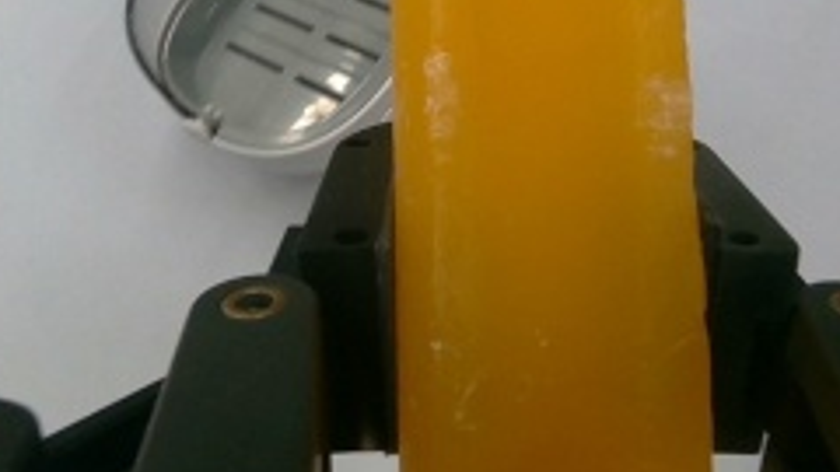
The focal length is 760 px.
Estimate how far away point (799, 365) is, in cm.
7.4
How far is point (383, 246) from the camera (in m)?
0.083
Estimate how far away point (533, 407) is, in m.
0.078
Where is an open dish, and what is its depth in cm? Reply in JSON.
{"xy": [274, 5], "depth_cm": 24.4}
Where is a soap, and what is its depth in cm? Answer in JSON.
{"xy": [547, 222], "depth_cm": 8.0}
